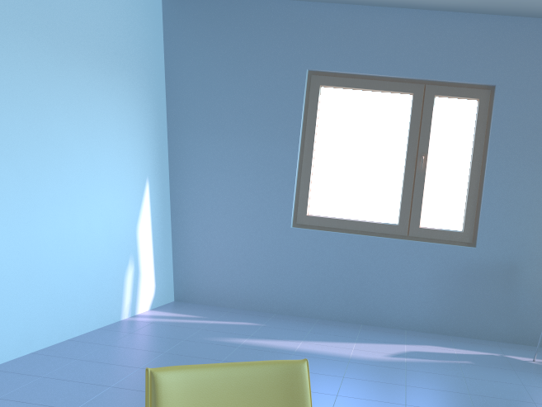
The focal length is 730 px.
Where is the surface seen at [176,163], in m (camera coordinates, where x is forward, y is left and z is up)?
(6.06, 0.77, 0.33)

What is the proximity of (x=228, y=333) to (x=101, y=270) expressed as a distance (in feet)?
3.13

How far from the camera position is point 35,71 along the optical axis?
398 centimetres

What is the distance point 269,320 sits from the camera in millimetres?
5600

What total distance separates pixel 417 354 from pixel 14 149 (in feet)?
9.34

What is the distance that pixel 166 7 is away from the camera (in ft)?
19.9

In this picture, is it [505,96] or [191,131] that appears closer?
[505,96]

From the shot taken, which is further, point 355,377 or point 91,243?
point 91,243

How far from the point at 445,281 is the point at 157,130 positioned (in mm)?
2560

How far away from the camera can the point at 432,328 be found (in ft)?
18.7

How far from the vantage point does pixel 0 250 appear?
12.0ft

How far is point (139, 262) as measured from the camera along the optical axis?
5333mm

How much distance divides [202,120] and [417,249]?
6.61 ft

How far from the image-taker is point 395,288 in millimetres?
5747

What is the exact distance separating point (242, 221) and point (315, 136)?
903 millimetres

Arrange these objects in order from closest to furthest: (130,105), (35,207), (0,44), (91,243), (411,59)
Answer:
(0,44) → (35,207) → (91,243) → (130,105) → (411,59)

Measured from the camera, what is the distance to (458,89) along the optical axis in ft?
18.7

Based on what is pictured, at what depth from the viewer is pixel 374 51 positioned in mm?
5764

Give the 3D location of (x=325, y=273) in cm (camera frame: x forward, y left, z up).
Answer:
(585, -44, -56)

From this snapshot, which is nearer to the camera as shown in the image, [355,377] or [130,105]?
[355,377]

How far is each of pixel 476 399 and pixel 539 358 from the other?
1497 mm

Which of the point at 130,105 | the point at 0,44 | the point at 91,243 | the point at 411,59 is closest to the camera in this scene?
the point at 0,44

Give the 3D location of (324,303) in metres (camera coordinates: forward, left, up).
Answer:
(5.85, -0.43, -0.80)
